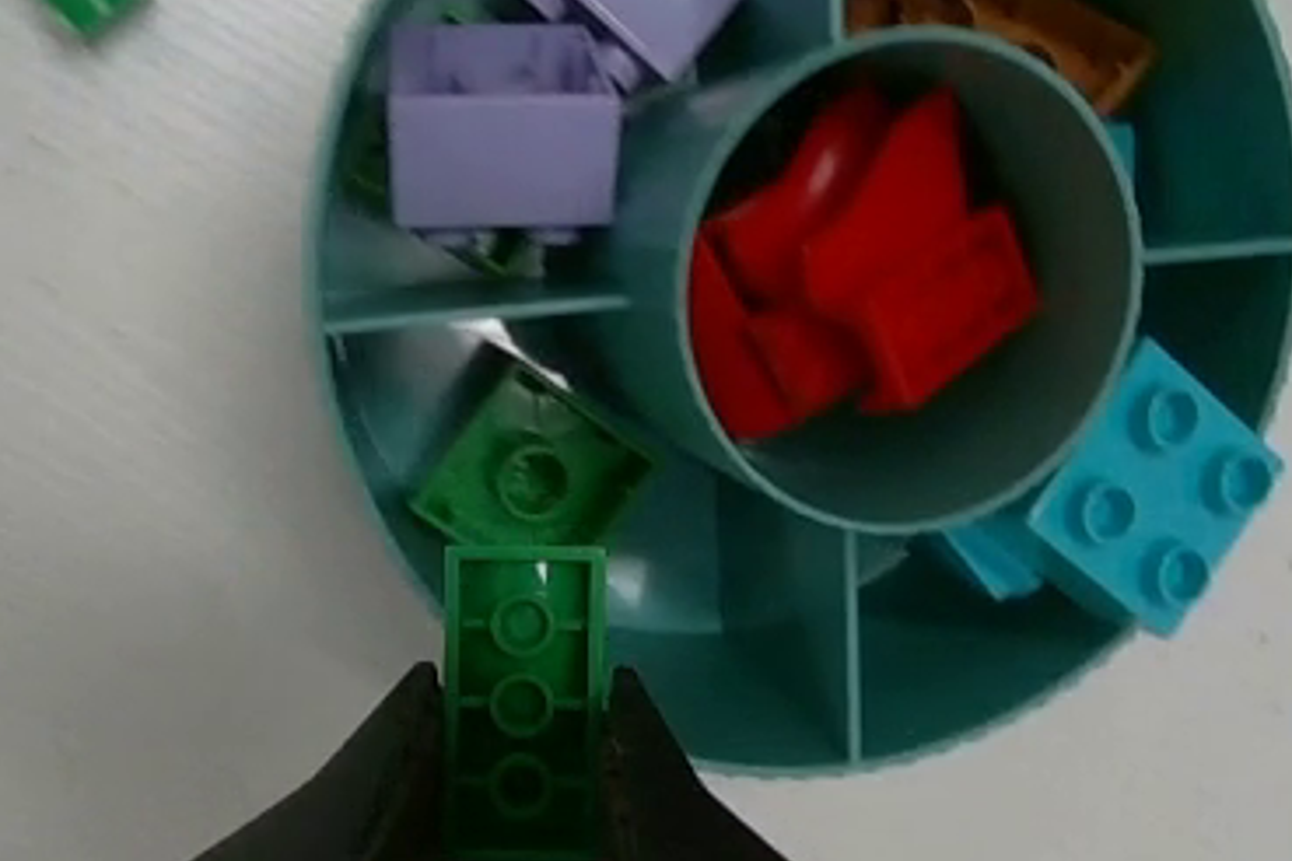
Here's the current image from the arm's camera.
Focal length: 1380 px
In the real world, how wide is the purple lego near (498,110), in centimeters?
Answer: I'd say 3.1 centimeters.
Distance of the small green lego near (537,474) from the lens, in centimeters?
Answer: 23.9 centimeters, roughly.
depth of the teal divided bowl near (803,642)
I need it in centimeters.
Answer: Its depth is about 22.6 centimeters.
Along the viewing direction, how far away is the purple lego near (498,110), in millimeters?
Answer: Estimated at 188 millimeters.
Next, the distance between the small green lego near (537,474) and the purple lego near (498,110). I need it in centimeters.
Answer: My estimate is 7.0 centimeters.
